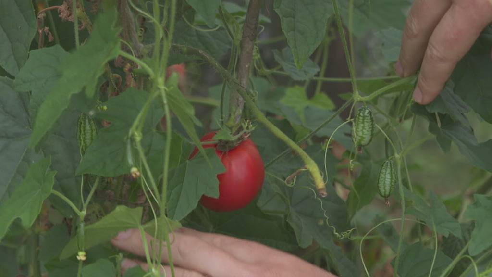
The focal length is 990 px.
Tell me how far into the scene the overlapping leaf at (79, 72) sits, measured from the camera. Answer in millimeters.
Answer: 486
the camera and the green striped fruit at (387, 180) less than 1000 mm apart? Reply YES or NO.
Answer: YES.
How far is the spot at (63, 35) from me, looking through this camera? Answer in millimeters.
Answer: 663
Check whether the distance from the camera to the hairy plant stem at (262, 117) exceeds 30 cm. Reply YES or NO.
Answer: YES.
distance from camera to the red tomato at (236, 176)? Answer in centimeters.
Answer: 61
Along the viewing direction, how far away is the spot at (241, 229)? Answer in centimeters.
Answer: 71
